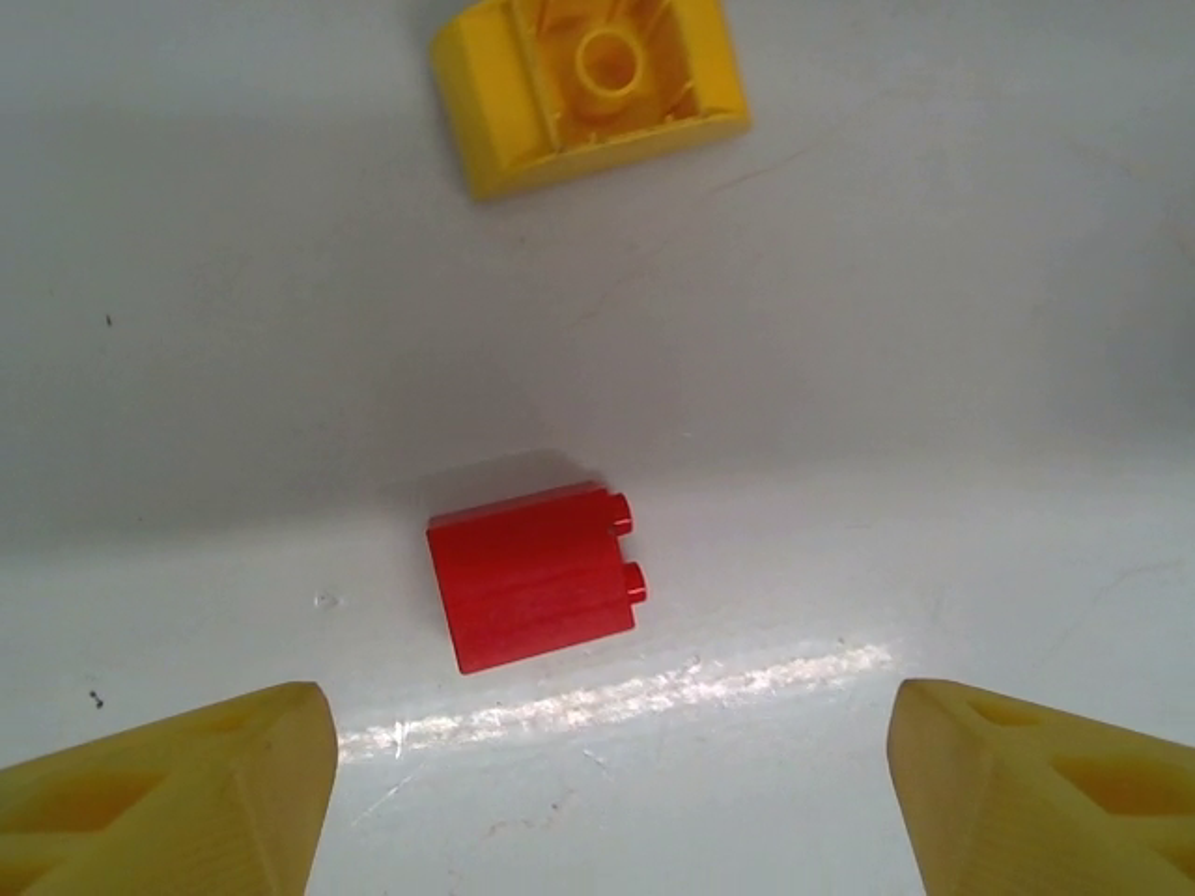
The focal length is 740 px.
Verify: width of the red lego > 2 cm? yes
